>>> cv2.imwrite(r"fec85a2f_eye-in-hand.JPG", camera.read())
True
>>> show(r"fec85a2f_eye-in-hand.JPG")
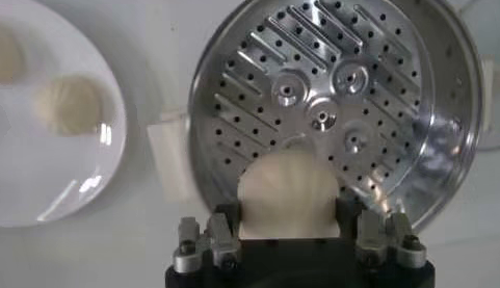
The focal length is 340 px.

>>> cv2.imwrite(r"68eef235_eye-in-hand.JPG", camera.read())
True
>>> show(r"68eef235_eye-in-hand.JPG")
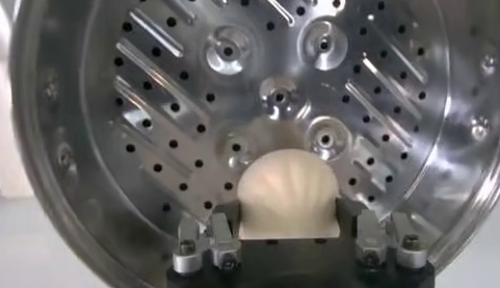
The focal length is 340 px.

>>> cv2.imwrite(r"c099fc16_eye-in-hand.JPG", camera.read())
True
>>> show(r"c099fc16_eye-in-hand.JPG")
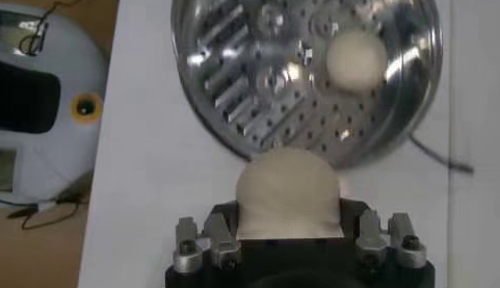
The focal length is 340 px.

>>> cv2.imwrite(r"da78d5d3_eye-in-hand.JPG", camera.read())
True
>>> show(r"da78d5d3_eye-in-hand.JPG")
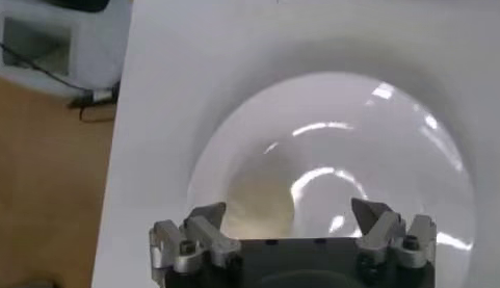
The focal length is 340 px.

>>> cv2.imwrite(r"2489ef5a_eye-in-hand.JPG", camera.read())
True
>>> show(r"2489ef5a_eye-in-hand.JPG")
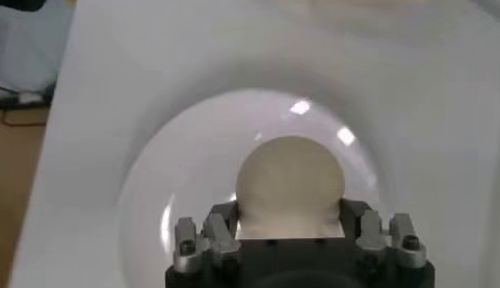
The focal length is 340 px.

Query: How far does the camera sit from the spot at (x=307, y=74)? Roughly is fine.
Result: 438 millimetres
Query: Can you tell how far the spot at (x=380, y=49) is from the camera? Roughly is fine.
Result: 451 millimetres
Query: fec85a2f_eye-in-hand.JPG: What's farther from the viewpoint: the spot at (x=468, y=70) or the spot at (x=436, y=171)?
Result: The spot at (x=436, y=171)
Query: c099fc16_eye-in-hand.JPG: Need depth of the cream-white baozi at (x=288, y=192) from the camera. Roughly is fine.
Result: 230 millimetres
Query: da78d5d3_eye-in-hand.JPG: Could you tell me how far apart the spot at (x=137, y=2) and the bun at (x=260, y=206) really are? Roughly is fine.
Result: 265 millimetres
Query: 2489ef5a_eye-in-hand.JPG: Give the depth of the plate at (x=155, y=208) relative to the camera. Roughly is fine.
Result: 404 millimetres
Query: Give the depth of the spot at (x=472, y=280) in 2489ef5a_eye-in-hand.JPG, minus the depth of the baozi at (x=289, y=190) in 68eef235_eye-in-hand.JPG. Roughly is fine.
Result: 237 millimetres
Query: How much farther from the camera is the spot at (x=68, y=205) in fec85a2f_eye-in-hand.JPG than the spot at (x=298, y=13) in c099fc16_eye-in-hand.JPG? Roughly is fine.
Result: 96 millimetres
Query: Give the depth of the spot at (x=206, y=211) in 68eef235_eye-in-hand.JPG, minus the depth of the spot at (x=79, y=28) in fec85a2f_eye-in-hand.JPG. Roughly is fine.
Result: -180 millimetres
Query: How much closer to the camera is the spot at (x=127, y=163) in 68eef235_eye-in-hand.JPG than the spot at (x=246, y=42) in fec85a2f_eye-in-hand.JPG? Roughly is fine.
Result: 82 millimetres
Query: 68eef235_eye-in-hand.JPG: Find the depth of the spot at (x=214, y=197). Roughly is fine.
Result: 284 millimetres
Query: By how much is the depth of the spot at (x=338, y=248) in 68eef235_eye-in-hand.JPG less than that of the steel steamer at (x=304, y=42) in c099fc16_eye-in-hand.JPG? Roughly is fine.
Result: 262 millimetres
